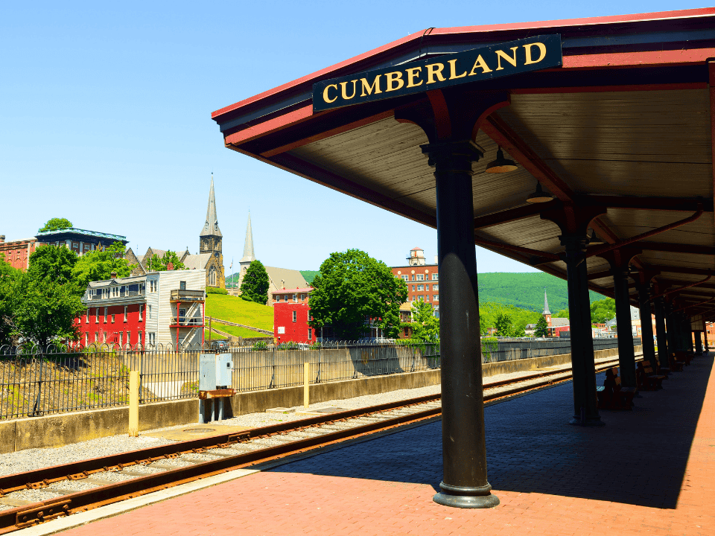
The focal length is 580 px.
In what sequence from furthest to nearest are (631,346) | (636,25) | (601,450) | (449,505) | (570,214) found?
(631,346) → (570,214) → (601,450) → (449,505) → (636,25)

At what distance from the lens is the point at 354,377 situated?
888 inches

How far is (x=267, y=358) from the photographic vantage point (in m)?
18.4

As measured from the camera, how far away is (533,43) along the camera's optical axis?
6124 millimetres

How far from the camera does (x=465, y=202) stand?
714 centimetres

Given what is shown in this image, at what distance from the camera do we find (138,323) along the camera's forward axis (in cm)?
6929

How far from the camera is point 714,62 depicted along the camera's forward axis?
16.8 feet

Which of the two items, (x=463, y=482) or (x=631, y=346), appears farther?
(x=631, y=346)

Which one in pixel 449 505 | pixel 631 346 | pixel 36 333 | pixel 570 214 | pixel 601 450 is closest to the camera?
pixel 449 505

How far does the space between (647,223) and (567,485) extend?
961 centimetres

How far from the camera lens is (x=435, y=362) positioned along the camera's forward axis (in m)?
29.9

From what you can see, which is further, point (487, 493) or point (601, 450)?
point (601, 450)

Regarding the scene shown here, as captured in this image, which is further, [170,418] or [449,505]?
[170,418]

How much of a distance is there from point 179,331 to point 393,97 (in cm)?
6791

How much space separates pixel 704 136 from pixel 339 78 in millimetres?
4881

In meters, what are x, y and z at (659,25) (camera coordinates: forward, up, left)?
(5.52, 2.33, -2.90)

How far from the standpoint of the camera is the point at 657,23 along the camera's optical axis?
5.52m

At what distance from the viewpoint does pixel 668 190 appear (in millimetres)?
11052

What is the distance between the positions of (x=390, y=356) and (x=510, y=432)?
13393mm

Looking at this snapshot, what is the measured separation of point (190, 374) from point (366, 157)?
963 centimetres

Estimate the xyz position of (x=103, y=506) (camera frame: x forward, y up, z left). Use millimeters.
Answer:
(7105, -2921, 3112)

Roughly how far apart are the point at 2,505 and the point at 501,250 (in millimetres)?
13421

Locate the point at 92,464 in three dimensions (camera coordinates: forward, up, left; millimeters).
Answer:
(8983, -3048, 4095)
